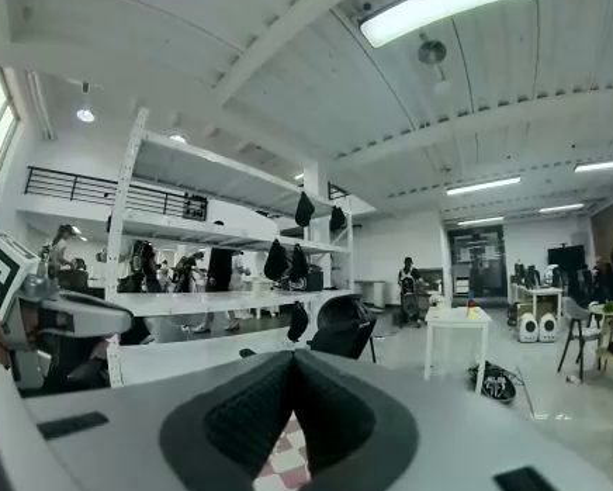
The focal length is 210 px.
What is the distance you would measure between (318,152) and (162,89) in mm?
1951

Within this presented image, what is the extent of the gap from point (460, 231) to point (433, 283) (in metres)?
1.579

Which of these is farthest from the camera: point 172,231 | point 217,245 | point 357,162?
point 357,162

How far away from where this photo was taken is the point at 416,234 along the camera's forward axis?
4.549 metres

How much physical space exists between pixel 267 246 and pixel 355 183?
2339 millimetres

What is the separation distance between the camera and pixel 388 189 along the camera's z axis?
158.25 inches

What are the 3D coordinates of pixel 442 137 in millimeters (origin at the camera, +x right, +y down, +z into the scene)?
(1564, -1239, 2068)

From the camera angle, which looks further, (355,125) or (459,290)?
(459,290)

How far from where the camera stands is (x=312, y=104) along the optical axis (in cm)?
195.1

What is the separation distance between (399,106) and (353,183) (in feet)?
5.340

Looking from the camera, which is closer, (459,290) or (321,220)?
(321,220)

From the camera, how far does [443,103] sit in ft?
5.809

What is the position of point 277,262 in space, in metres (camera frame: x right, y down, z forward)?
(-0.182, 0.107, 1.331)

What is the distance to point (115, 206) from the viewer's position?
703 millimetres

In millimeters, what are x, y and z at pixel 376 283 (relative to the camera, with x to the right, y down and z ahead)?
(1646, 893, 4856)

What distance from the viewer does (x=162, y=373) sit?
0.865 metres

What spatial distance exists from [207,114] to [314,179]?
144.0 cm

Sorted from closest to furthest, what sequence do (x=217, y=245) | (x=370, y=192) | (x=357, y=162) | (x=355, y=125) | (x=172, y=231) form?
(x=172, y=231) → (x=217, y=245) → (x=355, y=125) → (x=357, y=162) → (x=370, y=192)

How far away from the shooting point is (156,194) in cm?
515.1

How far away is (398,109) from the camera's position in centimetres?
195.4

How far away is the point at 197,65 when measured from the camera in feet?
4.428

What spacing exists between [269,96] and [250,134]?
1.447 feet

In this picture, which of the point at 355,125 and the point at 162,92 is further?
the point at 355,125
